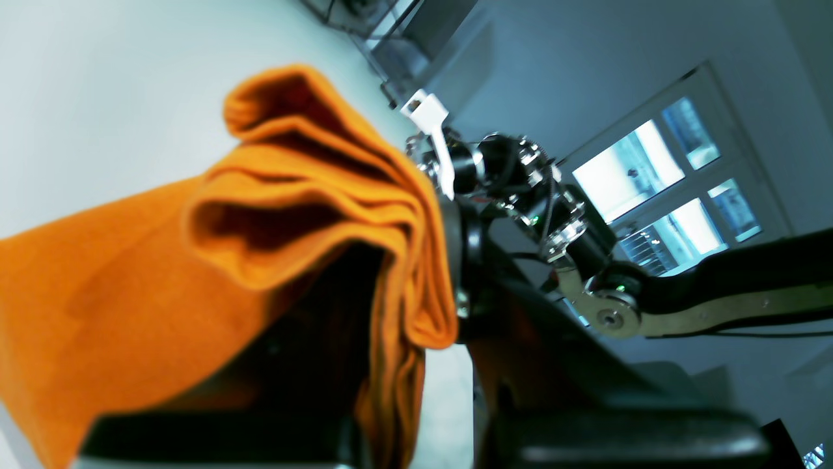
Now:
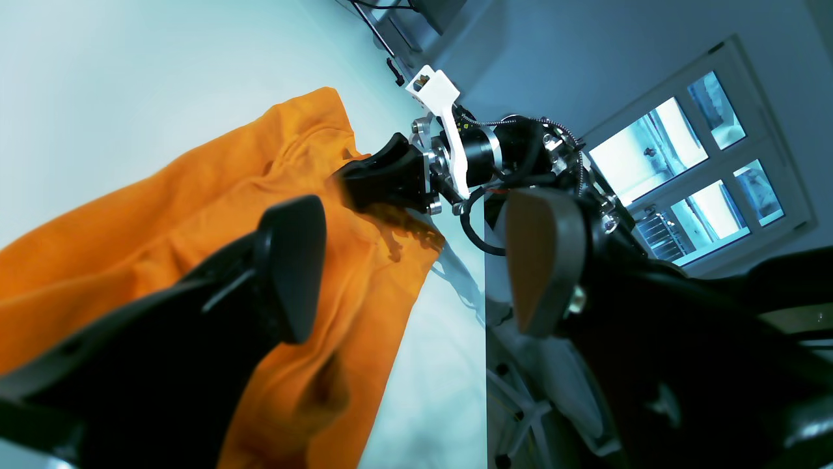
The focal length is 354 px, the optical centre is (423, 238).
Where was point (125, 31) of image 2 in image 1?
[162, 63]
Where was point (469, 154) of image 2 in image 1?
[456, 167]
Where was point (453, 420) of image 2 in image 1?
[440, 399]
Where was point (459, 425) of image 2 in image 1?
[444, 403]
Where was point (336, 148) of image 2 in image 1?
hidden
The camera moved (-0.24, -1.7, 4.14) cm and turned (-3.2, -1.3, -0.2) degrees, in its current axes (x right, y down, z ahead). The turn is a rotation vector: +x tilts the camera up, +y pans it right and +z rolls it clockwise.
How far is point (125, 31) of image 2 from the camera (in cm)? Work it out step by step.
Same point in image 1: (162, 63)
Lens distortion: small
Without the rotation = (162, 63) rotated by (3.2, 1.3, 0.2) degrees = (167, 40)
Parallax in x = 167 - 125 = 42 px
Pixels from centre = 167 - 423 = -256 px
Depth = (focal length * move right - pixels from centre * move ahead) / parallax = (354 * (-0.24) - (-256) * 4.14) / 42 = (-84.96 - (-1059.84)) / 42 = 974.88 / 42 = 23.2 cm
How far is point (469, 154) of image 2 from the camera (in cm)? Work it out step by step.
Same point in image 1: (456, 167)
Lens distortion: small
Without the rotation = (456, 167) rotated by (3.2, 1.3, 0.2) degrees = (465, 146)
Parallax in y = 146 - 154 = -8 px, too small to triangulate
Depth ≈ 33.3 cm
